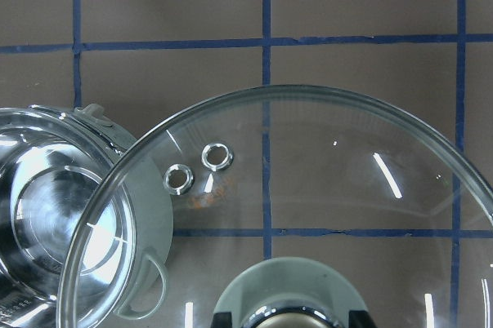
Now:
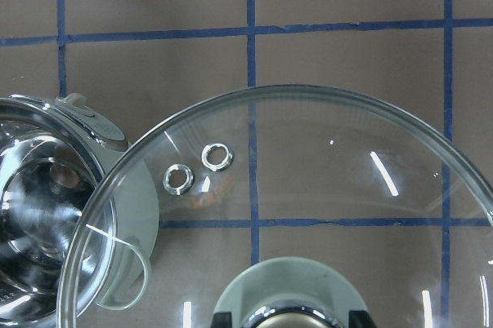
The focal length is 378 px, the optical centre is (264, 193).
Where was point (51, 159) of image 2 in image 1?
[66, 167]
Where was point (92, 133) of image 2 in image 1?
[111, 143]
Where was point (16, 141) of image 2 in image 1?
[33, 148]
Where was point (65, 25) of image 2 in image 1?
[81, 33]
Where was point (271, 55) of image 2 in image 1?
[285, 67]
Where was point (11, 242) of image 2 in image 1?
[25, 250]
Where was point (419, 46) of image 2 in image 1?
[432, 60]
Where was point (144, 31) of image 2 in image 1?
[160, 41]
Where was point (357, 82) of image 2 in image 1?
[371, 95]
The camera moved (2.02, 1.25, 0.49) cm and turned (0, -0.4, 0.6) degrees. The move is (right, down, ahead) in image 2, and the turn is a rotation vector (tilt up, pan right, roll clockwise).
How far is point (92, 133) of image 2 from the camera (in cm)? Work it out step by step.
Match in image 1: (111, 143)
Lens distortion: small
With the camera's turn undone = (111, 143) rotated by (0, 0.4, -0.6) degrees = (114, 145)
Disparity in x = 114 − 92 = 22 px
Pixels from centre = 114 − 264 = -150 px
Depth = (focal length × move right − pixels from centre × move ahead) ÷ disparity = (378 × 2.02 − (-150) × 0.49) ÷ 22 = (763.56 − (-73.5)) ÷ 22 = 837.06 ÷ 22 = 38.0 cm
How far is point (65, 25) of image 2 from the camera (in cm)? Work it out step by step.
Match in image 1: (81, 33)
Lens distortion: small
With the camera's turn undone = (81, 33) rotated by (0, 0.4, -0.6) degrees = (83, 35)
Disparity in x = 83 − 65 = 18 px
Pixels from centre = 83 − 264 = -181 px
Depth = (focal length × move right − pixels from centre × move ahead) ÷ disparity = (378 × 2.02 − (-181) × 0.49) ÷ 18 = (763.56 − (-88.69)) ÷ 18 = 852.25 ÷ 18 = 47.3 cm
